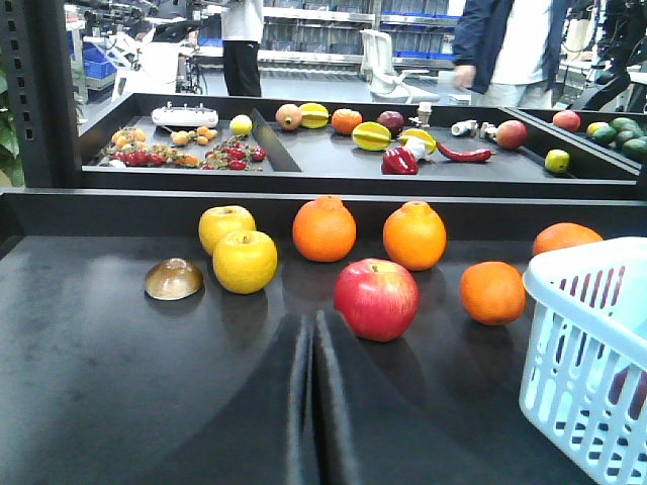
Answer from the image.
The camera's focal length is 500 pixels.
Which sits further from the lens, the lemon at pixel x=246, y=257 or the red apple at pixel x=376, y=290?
The lemon.
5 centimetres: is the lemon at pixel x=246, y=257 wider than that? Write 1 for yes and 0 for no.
1
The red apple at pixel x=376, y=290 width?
9.5 centimetres.
